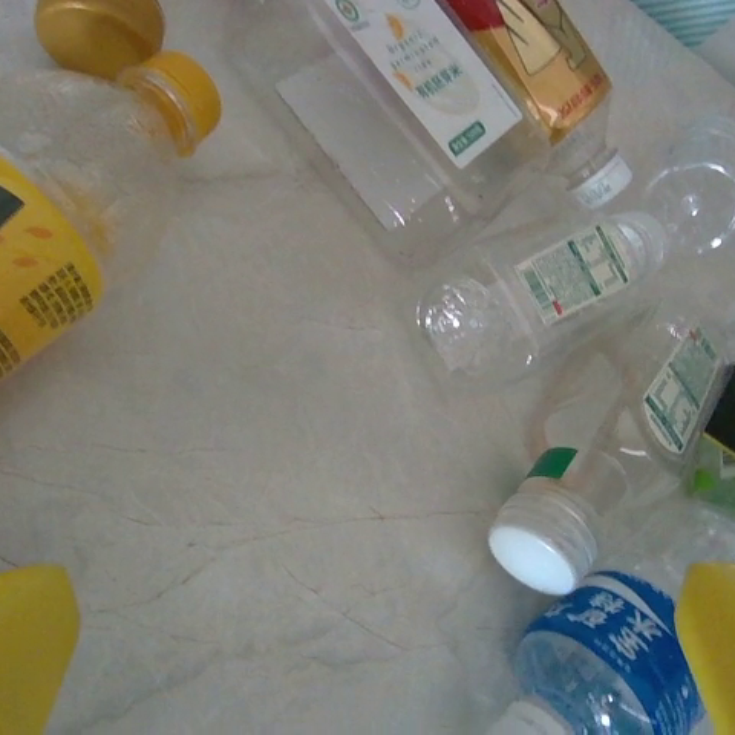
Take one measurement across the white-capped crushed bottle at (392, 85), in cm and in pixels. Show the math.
Real size ≈ 8.9 cm
Opposite edges: (306, 156), (462, 29)
Apparent size = √((462 - 306)² + (156 - 29)²) = 201 px
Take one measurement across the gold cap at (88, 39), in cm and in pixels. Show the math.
Real size ≈ 4.0 cm
Opposite edges: (40, 39), (161, 39)
Apparent size = 161 - 40 = 121 px
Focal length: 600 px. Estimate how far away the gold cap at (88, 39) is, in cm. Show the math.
Distance = focal length · real size / apparent size = 600 · 4.0 / 121 = 19.8 cm
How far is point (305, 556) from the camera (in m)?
0.22
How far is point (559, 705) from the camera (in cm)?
21.1
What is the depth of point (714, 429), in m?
0.29
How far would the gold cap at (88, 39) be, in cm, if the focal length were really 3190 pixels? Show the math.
Distance = focal length · real size / apparent size = 3190 · 4.0 / 121 = 105.5 cm
